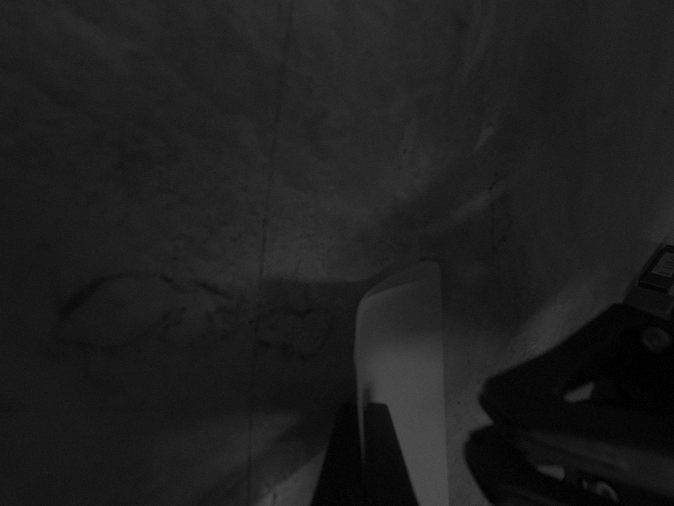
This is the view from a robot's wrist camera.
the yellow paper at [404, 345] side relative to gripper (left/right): Right
